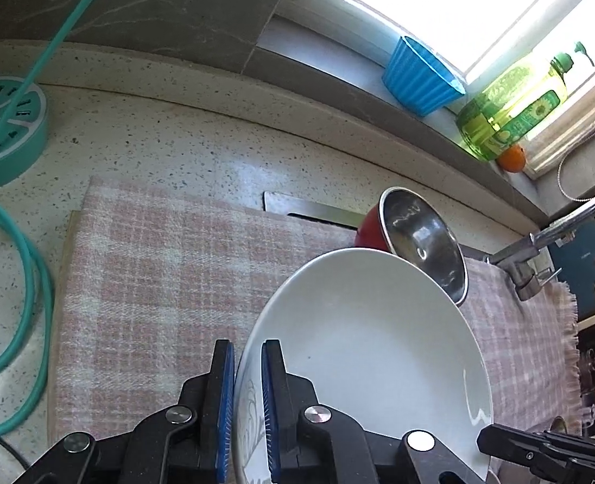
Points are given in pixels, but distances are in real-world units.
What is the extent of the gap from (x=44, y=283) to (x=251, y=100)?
263 mm

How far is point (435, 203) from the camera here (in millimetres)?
492

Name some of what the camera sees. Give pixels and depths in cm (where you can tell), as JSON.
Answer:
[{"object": "orange fruit", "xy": [512, 159], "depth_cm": 52.0}, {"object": "speckled countertop", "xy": [157, 140], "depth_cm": 27.7}, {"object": "green bottle", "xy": [510, 108], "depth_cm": 40.5}, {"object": "chrome tap", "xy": [570, 227]}, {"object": "looped teal cable", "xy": [31, 301]}, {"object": "blue ribbed cup", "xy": [419, 77], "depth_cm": 35.3}]

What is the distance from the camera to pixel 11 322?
14.9 centimetres

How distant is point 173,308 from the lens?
186 millimetres

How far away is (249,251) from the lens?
234 millimetres

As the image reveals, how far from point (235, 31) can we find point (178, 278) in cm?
23.3

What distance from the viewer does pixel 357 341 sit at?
0.176 metres

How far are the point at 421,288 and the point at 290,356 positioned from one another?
0.096 m

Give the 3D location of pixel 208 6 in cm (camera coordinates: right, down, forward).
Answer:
(-6.9, -21.1, 23.6)

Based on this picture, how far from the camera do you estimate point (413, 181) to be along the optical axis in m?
0.485

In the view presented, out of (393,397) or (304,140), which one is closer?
(393,397)

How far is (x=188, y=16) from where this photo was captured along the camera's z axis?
0.239 meters

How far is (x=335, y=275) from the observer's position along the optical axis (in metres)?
0.163

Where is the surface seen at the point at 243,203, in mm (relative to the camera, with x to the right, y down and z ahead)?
(-48, -35, 293)

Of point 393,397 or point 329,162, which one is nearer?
point 393,397

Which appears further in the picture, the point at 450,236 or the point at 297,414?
the point at 450,236

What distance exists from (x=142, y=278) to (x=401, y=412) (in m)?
0.175
